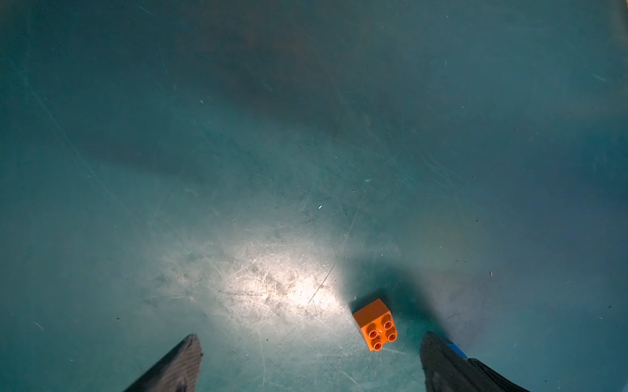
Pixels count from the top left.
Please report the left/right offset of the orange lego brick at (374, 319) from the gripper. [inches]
right by 2

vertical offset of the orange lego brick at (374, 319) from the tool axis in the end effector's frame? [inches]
down by 4

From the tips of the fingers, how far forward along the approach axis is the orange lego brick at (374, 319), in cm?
8

